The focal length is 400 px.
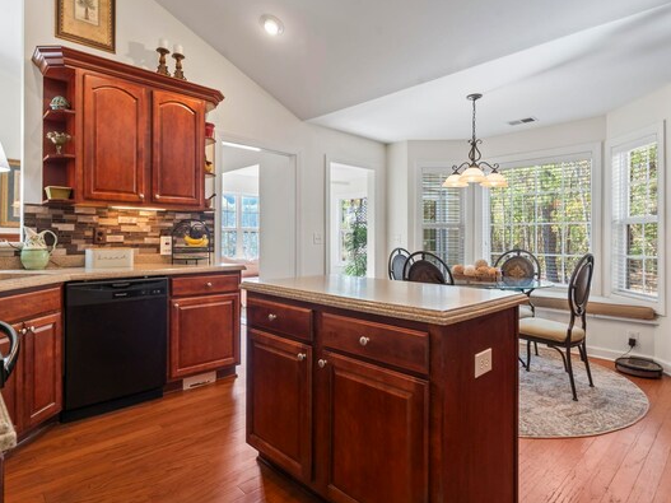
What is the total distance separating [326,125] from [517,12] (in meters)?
2.51

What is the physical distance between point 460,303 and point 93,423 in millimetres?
2466

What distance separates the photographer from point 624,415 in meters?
2.72

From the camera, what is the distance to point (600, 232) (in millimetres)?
4393

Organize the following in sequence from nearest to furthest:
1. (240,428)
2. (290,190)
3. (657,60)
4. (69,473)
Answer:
(69,473)
(240,428)
(657,60)
(290,190)

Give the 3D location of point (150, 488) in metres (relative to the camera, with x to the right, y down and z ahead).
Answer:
(-0.88, 1.13, 1.90)

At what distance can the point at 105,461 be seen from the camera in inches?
83.3

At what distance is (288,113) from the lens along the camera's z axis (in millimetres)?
4395

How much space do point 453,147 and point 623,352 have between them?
305cm

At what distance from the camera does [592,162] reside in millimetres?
4437

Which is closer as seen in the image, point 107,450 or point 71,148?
point 107,450

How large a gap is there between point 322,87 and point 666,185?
10.5 ft

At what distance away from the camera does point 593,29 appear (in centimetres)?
265

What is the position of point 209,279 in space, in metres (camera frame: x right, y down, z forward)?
(-1.00, 0.22, 3.15)

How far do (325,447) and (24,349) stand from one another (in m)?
1.78

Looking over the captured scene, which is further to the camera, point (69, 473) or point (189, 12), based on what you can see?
point (189, 12)

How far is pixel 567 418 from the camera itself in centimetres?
267

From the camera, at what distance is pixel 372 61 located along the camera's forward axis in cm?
342

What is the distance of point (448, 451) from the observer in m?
1.33

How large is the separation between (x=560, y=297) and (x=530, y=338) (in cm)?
170

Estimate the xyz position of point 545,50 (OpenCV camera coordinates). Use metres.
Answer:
(1.52, -1.46, 2.93)

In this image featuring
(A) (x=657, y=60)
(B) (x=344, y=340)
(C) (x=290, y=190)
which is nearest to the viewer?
(B) (x=344, y=340)

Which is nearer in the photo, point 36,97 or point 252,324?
point 252,324
